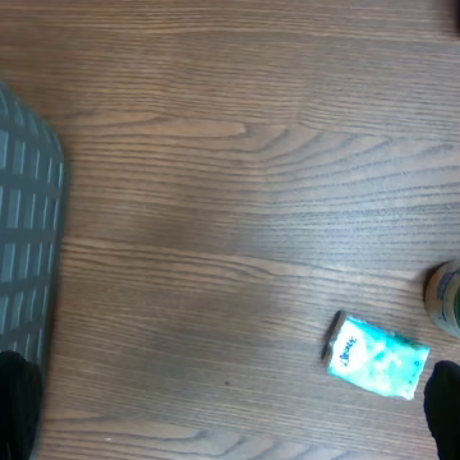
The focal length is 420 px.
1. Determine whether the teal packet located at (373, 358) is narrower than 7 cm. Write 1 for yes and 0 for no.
1
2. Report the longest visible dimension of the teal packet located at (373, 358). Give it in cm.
7.8 cm
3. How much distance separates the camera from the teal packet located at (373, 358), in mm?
343 mm
